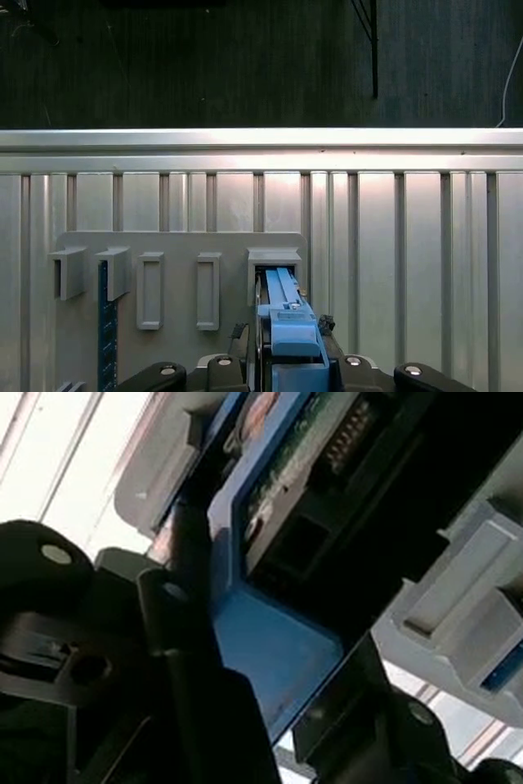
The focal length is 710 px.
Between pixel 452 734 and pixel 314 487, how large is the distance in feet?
0.805

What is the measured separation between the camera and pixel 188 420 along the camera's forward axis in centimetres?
24.1

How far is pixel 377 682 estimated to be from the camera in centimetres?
12.7

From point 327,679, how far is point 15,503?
0.607ft

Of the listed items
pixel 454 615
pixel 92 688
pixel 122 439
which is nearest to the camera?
pixel 92 688

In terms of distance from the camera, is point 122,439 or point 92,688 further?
point 122,439

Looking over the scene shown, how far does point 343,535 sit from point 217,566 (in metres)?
0.026

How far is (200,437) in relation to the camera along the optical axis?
0.240 metres

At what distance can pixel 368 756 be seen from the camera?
115mm

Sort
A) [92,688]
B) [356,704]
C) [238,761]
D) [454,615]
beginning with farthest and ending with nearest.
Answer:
[454,615], [356,704], [92,688], [238,761]

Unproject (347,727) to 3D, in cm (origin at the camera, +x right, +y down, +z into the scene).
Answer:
(1.5, 2.5, 12.5)

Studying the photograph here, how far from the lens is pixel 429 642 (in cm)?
28.1

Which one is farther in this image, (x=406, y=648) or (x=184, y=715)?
(x=406, y=648)

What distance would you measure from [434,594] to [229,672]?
191mm

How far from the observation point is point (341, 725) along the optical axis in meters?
0.126

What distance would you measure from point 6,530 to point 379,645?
0.685 feet

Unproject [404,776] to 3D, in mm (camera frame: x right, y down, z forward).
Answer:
(21, 27, 102)

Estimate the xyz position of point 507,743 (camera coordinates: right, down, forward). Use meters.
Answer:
(0.112, 0.072, 0.328)

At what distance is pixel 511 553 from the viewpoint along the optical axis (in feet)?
0.875

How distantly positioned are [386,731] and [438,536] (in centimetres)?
3.2

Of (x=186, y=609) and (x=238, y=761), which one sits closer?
(x=238, y=761)

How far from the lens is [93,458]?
0.845 feet

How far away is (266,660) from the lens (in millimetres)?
116
